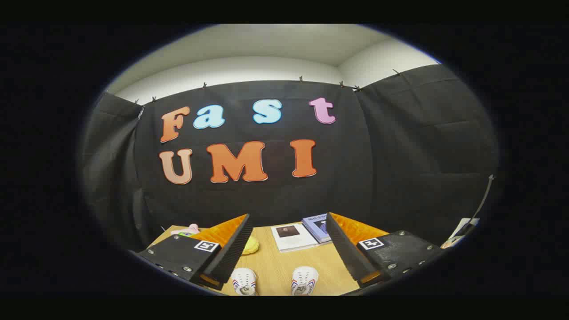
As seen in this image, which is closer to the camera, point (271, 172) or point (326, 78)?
point (271, 172)

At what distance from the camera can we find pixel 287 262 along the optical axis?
52.2cm

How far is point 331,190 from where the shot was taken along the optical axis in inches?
41.57

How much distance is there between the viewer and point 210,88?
885 mm

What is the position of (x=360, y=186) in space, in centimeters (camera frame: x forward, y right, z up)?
(112.1, 61.2, -20.5)

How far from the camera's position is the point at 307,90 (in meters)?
1.052

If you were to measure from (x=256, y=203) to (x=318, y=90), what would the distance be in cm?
114.8

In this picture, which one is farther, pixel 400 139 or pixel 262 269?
pixel 400 139

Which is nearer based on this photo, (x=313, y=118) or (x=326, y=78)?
(x=313, y=118)

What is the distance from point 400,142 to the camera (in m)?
0.904

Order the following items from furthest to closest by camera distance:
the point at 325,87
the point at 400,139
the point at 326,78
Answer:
1. the point at 326,78
2. the point at 325,87
3. the point at 400,139

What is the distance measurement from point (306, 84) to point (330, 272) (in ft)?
4.737

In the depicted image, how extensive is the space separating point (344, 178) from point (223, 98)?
3.838ft

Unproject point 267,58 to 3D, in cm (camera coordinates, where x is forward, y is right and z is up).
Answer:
(144.6, -28.9, 166.8)

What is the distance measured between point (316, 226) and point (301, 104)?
1.004 meters

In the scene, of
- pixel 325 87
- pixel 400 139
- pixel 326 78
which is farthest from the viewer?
pixel 326 78

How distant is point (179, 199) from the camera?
31.85 inches

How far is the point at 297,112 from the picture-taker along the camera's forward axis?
1.020 m

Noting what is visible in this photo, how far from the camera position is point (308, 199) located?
39.93 inches

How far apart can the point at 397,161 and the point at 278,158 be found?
95.3cm

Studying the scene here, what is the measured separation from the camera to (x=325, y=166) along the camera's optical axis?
105.1 cm

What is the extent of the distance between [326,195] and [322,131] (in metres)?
0.558

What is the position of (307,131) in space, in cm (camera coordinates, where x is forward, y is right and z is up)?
(103.0, 14.0, 28.5)
